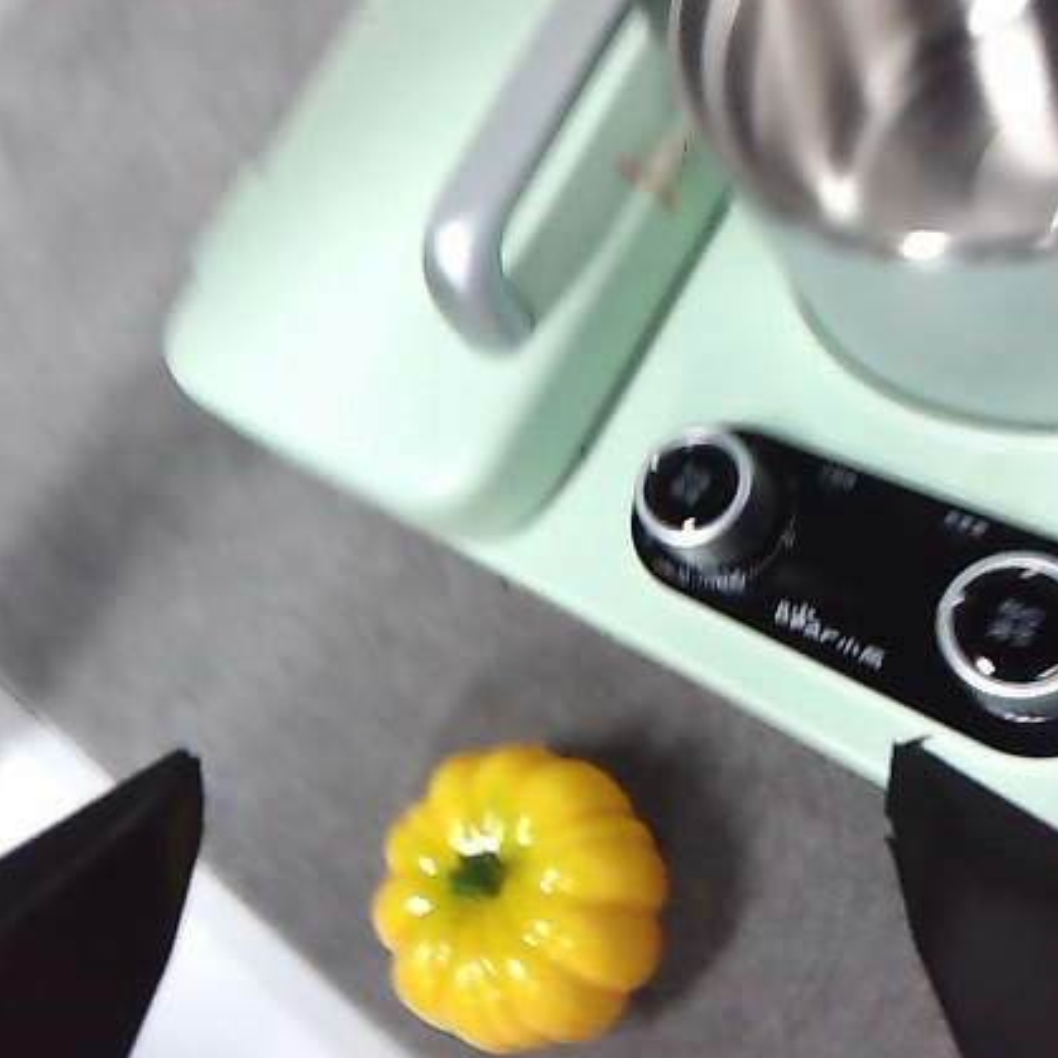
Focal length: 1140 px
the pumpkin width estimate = 79 mm
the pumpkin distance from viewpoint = 301 mm
